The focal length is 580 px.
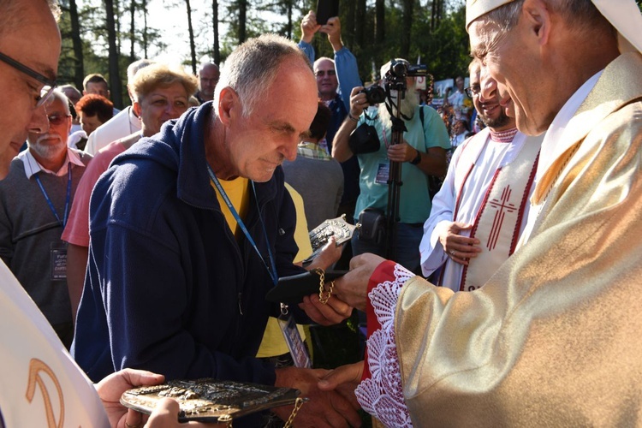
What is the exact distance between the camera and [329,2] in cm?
565

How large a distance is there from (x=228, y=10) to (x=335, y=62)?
22.5 m

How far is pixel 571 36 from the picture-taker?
5.30ft

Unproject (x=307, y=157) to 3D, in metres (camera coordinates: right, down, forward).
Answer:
(-0.10, -0.43, 4.36)

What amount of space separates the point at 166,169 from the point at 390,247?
3.09 m

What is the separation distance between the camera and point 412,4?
861 inches

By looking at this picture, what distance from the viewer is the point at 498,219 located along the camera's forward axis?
301 centimetres

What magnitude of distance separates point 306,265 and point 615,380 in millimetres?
1769

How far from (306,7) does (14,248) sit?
24940mm

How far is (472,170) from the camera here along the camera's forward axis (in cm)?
329

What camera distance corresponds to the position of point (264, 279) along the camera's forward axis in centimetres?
226

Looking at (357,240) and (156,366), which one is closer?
(156,366)

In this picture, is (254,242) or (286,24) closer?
(254,242)

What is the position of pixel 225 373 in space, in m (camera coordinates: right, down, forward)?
(-0.31, 0.52, 1.90)

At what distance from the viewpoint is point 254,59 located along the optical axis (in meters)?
2.11

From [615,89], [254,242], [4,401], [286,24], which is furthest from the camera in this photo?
[286,24]

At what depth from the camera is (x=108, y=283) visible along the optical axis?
1.83 meters

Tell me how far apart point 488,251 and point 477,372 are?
1.76 meters

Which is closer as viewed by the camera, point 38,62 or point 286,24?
point 38,62

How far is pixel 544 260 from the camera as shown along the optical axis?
1356mm

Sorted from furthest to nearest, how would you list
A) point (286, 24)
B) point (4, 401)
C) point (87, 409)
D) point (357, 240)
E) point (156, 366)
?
point (286, 24) > point (357, 240) > point (156, 366) > point (87, 409) > point (4, 401)

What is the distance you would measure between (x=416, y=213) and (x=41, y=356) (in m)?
4.01

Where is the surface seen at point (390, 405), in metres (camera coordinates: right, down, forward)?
(0.20, 0.54, 1.63)
